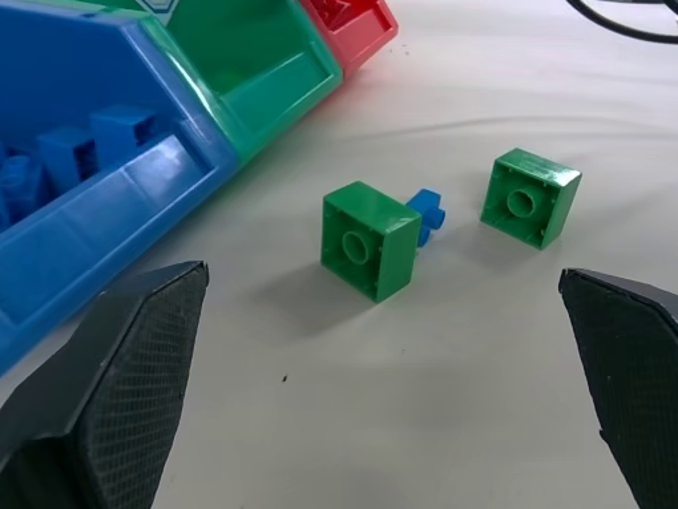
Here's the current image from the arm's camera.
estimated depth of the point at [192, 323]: 9.4 cm
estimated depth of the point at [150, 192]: 17.5 cm
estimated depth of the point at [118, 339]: 6.8 cm
